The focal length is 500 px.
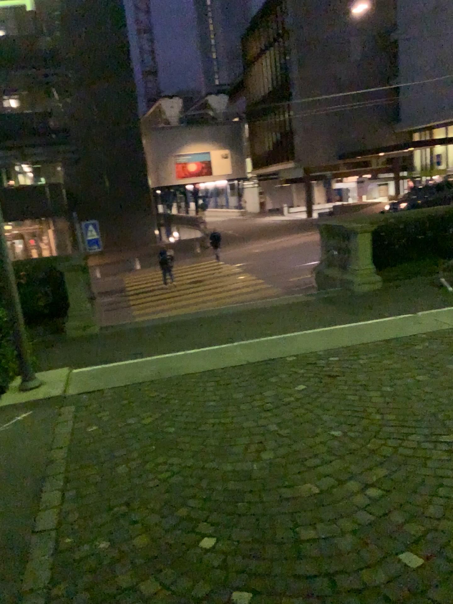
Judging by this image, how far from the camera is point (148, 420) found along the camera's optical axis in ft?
12.2

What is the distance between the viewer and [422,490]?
8.33ft

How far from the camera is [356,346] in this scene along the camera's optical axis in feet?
16.1

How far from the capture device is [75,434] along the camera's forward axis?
359cm

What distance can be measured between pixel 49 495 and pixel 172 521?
31.8 inches

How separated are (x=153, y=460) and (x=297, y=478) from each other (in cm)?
92

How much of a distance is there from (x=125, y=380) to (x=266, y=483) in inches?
87.2

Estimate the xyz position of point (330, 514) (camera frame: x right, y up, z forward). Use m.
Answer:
(0.51, -1.06, 2.43)

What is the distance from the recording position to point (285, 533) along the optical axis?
2324mm

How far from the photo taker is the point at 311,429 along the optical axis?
3.32 meters

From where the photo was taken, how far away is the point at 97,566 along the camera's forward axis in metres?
2.24

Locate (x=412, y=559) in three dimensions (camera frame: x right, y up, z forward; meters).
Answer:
(0.78, -1.10, 2.10)

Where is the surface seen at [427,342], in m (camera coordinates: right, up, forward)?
(1.90, -0.44, 4.73)

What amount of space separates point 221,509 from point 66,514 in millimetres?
830

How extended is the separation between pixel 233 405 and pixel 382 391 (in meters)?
1.12

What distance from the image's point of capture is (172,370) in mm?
4746

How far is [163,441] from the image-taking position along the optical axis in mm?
3363
